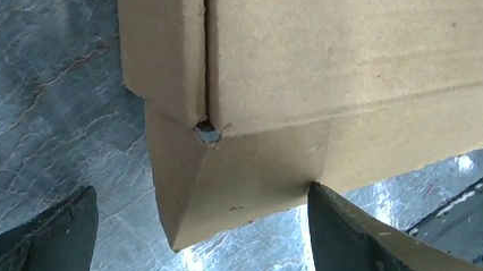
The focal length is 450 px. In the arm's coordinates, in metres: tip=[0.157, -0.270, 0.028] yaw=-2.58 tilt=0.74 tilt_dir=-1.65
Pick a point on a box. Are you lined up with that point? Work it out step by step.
Box: pixel (340, 27)
Where the gripper would land if lowered straight down: (200, 199)
Error right in the image ≈ 0.023 m
Error up in the image ≈ 0.057 m
Image right, in the arm's axes = (cos(yaw), sin(yaw)) = (cos(-2.58), sin(-2.58)) = (-0.846, -0.533)
Image up, in the arm's axes = (-sin(yaw), cos(yaw)) = (0.533, -0.846)
Move = error right × image right + error up × image up = 0.023 × (-0.846, -0.533) + 0.057 × (0.533, -0.846) = (0.011, -0.060) m
New position = tip + move = (0.157, -0.270) + (0.011, -0.060) = (0.168, -0.330) m
Distance to move = √(0.011² + (-0.060)²) = 0.061 m
Lined up (within 0.02 m)? 0.061 ≥ 0.02, so no
